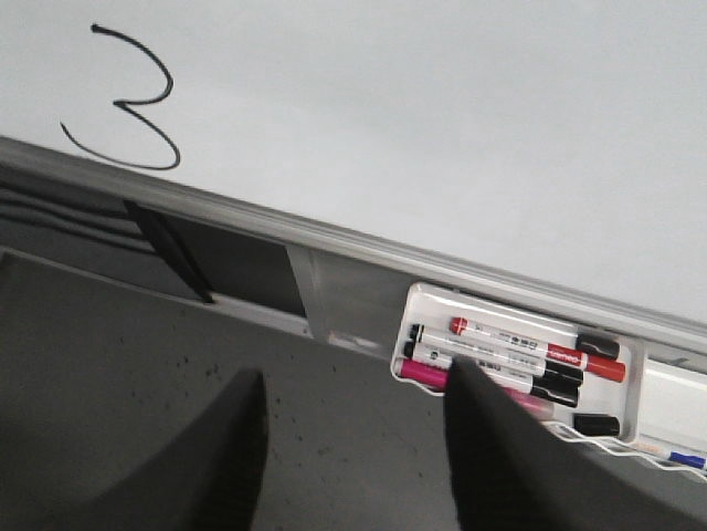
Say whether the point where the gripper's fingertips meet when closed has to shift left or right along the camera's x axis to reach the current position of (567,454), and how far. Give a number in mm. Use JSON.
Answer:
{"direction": "right", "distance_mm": 29}

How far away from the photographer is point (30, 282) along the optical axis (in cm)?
119.8

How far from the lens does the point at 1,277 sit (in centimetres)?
120.1

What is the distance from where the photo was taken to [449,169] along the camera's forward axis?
0.949 feet

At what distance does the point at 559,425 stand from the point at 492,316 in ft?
0.32

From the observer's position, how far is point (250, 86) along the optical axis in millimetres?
291

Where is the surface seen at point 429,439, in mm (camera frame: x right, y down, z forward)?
(142, 371, 1085)

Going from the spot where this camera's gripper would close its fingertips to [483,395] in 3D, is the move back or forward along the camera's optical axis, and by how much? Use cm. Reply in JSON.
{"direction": "back", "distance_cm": 2.2}

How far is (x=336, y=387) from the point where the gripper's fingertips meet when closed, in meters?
1.03

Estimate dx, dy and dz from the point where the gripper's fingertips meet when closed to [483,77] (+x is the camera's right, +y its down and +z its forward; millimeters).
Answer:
(59, -116, 142)

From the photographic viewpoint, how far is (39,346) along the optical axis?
1154 mm

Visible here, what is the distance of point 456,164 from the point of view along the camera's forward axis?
11.28 inches

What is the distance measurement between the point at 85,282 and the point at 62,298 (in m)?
0.06

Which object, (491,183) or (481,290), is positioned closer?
(491,183)

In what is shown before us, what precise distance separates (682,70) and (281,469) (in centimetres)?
100.3

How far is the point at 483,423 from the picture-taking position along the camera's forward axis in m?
0.09

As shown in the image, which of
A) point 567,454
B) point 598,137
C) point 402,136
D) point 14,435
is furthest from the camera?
point 14,435

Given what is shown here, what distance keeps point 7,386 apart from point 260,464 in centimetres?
126.8

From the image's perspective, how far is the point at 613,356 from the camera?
452 millimetres

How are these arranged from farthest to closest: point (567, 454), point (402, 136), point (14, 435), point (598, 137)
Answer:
point (14, 435), point (402, 136), point (598, 137), point (567, 454)

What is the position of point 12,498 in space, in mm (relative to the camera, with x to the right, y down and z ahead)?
(-663, 468, 1042)

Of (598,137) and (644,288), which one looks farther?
(644,288)

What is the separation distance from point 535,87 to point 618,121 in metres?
0.04

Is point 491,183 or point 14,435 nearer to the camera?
point 491,183

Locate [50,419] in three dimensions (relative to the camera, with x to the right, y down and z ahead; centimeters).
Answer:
(-62.1, 33.4, 110.0)

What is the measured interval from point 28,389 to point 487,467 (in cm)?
127.6

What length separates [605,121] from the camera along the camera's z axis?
0.843 feet
